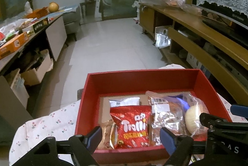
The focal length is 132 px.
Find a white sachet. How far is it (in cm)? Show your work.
Location: (124, 101)
Edge pixels: (109, 103), (139, 100)
Size in the image = sqrt((139 - 109)^2 + (103 - 100)^2) = 30 px
True size: about 6.8 cm
Distance from the camera = focal length * true size / size in the image = 132 * 6.8 / 30 = 29.9 cm
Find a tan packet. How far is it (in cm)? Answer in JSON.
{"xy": [106, 136], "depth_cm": 23.2}
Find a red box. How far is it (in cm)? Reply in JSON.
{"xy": [143, 80], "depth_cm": 31.5}
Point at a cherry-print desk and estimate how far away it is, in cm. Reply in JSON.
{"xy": [49, 124], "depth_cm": 26.8}
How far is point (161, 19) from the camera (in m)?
0.98
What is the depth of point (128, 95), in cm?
33.5
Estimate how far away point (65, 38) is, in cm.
117.1
